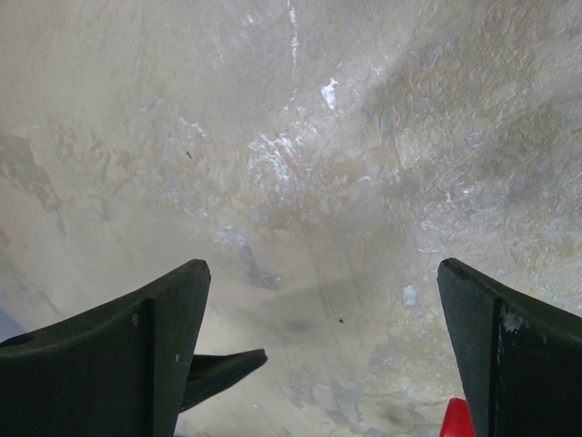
Q: the depth at the point at (x=190, y=131) (centimeters)?
A: 23.0
Q: distance camera the point at (x=63, y=379)
I need it in centimeters.
A: 7.0
Q: Relative to the camera, is the point at (x=101, y=378) nearer than the point at (x=321, y=63)?
A: Yes.
Q: Which is farther away in this picture, the point at (x=455, y=289) or the point at (x=266, y=114)?
A: point at (x=266, y=114)
Q: So how far is the point at (x=266, y=114) from the point at (x=130, y=134) (centimeters)?
A: 11.2
Q: Please tell me the depth of the point at (x=130, y=134) as seen from the camera. I need it in centimeters.
A: 26.1
